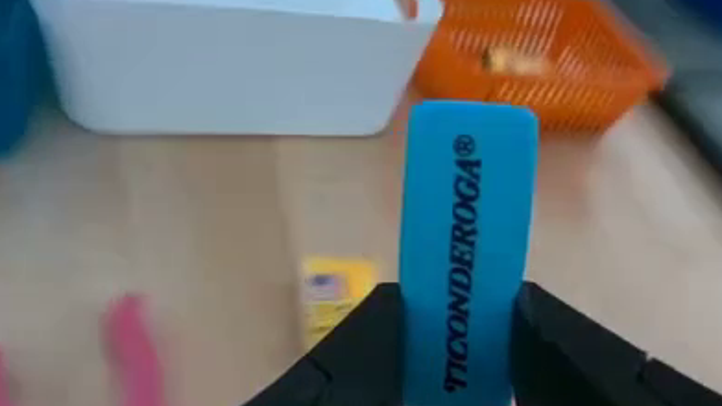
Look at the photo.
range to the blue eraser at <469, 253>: 95mm.
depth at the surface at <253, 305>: 260mm.
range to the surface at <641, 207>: 367mm.
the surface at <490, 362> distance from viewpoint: 97mm.
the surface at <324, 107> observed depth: 325mm.
